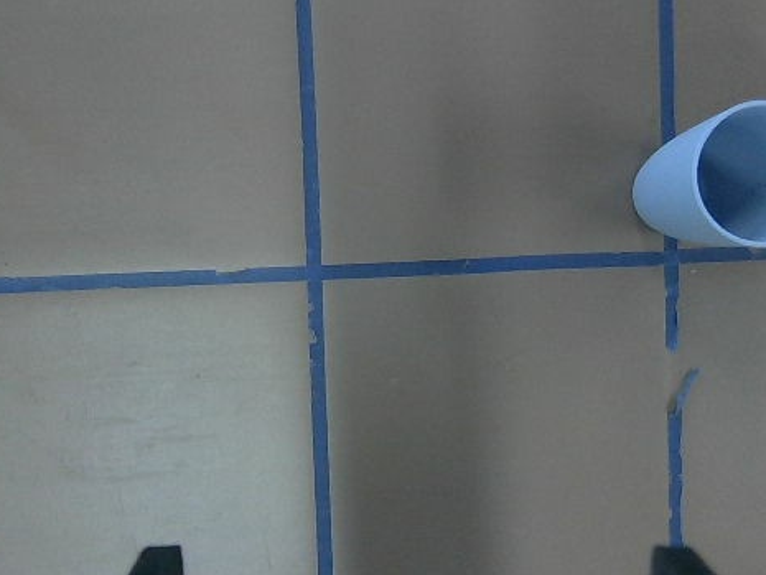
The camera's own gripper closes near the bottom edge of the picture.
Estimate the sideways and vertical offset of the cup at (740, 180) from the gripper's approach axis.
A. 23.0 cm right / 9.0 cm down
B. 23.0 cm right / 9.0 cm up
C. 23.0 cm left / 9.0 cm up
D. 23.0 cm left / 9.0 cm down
B. 23.0 cm right / 9.0 cm up
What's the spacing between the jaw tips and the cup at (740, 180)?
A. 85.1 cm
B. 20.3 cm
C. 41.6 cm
C. 41.6 cm
